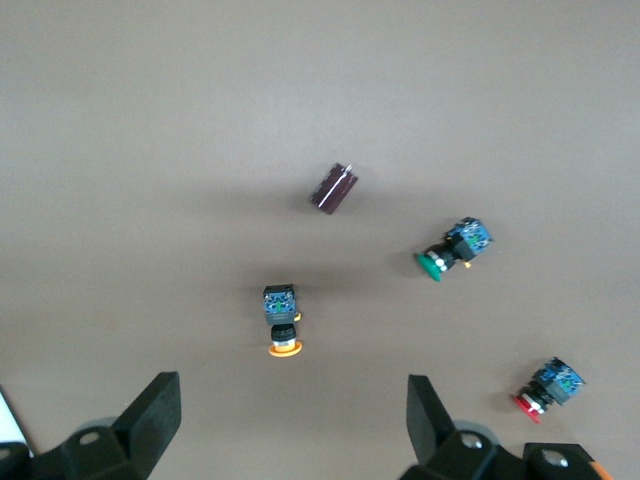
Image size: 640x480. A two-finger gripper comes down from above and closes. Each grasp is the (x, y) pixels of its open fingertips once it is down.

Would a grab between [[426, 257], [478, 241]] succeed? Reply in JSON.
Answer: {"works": false, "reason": "too_narrow"}

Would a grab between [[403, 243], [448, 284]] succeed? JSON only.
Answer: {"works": true}

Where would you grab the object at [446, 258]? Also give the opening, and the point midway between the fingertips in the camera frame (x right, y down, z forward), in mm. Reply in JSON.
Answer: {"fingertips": [[437, 228], [467, 269]], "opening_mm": 61, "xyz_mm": [150, 9, 446]}

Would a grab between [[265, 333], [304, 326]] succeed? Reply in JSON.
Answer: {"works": true}

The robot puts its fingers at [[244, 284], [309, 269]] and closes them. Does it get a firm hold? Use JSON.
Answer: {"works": false, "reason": "slips"}

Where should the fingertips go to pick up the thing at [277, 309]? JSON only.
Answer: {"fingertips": [[261, 317], [309, 314]]}

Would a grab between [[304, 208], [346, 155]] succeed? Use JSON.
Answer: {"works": true}

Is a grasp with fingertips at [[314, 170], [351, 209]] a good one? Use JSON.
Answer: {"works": true}

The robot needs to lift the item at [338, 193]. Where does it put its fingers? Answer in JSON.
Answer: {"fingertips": [[315, 175], [351, 201]]}

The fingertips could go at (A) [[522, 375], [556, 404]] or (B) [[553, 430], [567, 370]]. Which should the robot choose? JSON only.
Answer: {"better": "A", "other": "finger_hits_object"}

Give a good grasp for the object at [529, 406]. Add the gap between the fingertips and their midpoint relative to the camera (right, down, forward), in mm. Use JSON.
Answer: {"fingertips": [[520, 411], [572, 362]], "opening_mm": 90, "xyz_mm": [283, 185, 485]}

